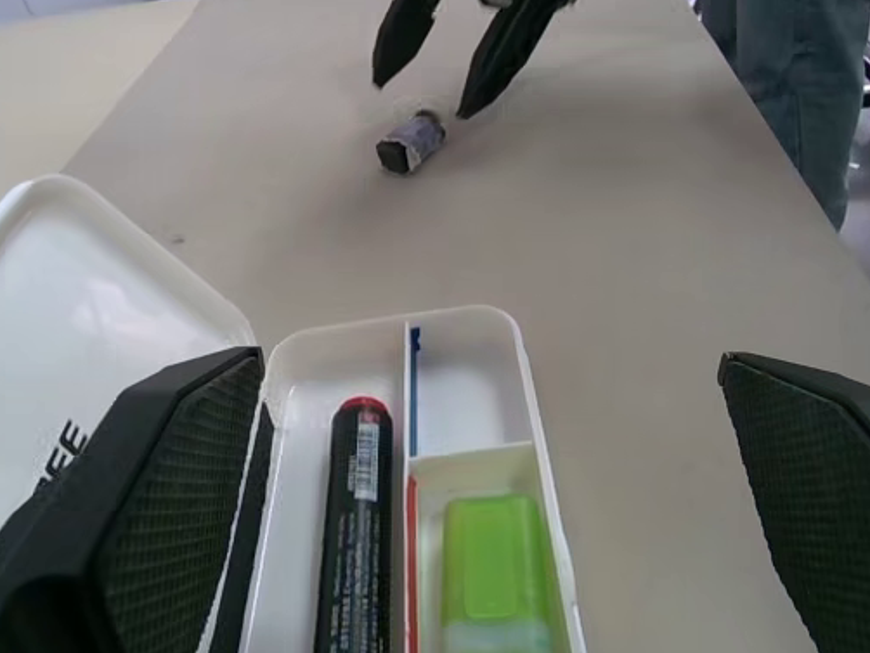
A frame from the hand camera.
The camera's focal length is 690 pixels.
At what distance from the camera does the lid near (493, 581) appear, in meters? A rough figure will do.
0.17m.
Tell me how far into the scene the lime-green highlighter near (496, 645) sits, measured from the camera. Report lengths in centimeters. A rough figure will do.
16cm.
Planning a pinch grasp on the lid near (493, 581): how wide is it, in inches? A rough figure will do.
1in.
